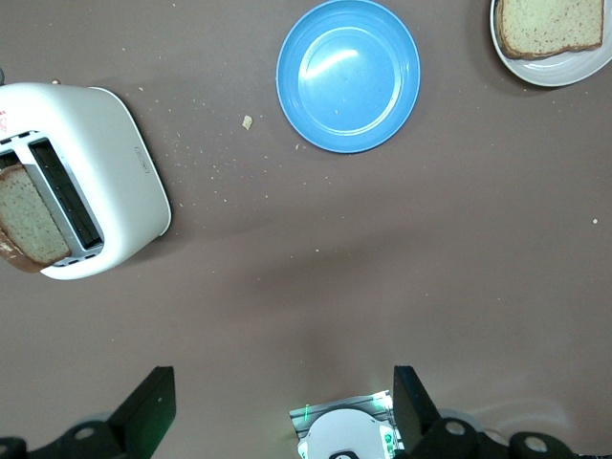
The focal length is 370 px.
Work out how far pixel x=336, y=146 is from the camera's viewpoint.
54.6 cm
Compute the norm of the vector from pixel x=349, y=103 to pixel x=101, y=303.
52.8 cm
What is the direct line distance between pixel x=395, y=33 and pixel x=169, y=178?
38.8 cm
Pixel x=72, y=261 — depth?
43.8 cm
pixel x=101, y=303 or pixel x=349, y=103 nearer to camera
Pixel x=349, y=103
